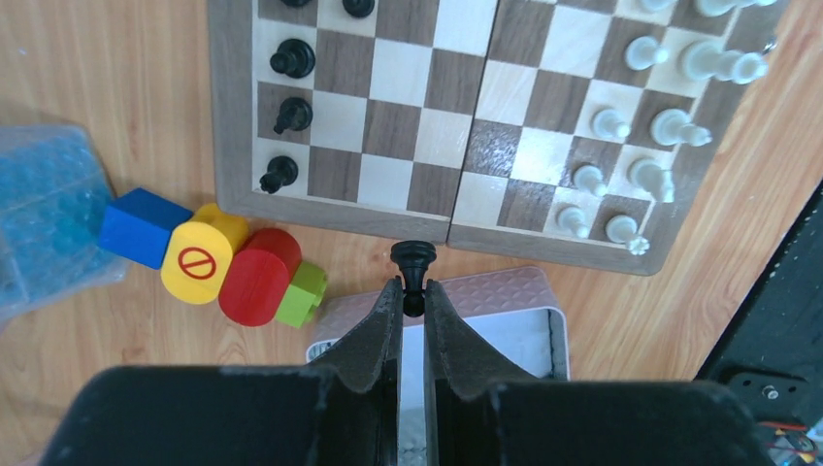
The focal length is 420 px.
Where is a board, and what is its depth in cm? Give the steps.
Position in the image: (455, 87)
Edge pixels: (214, 137), (721, 137)
Size in the image = 721 - 214 = 507 px
Physical size ≈ 28.9 cm
Distance = focal length · physical size / size in the image = 420 · 28.9 / 507 = 23.9 cm
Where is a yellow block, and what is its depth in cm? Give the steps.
Position in the image: (207, 242)
Edge pixels: (171, 238), (228, 267)
Size in the image = √((228 - 171)² + (267 - 238)²) = 64 px
Physical size ≈ 3.8 cm
Distance = focal length · physical size / size in the image = 420 · 3.8 / 64 = 24.9 cm
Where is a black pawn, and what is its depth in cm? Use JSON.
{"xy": [281, 175], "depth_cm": 23.3}
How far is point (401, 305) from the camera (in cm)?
11.4
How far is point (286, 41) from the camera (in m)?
0.212
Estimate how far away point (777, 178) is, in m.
0.273
